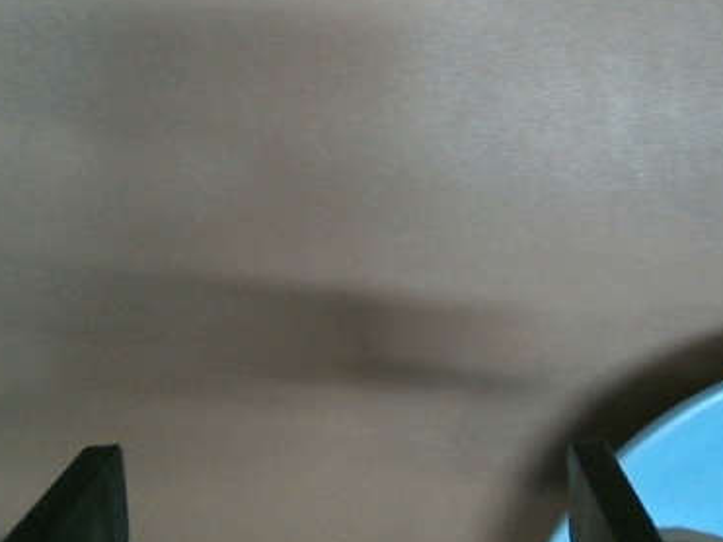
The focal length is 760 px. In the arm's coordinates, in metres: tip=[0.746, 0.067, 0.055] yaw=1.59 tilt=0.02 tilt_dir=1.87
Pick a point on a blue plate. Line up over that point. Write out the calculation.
Blue plate: at (706, 410)
Where the gripper would land: (355, 362)
Error right in the picture: about 0.097 m
Error up in the picture: about -0.010 m
Picture right, in the arm's axes = (cos(yaw), sin(yaw)) = (cos(1.59), sin(1.59)) = (-0.019, 1.000)
Picture up, in the arm's axes = (-sin(yaw), cos(yaw)) = (-1.000, -0.019)
Move = error right * picture right + error up * picture up = 0.097 * (-0.019, 1.000) + (-0.010) * (-1.000, -0.019) = (0.008, 0.097) m
Goal = tip + move = (0.746, 0.067) + (0.008, 0.097) = (0.754, 0.164) m
Length of the move = sqrt(0.008^2 + 0.097^2) = 0.097 m
Lined up before moving (within 0.02 m)? 0.097 >= 0.02, so no
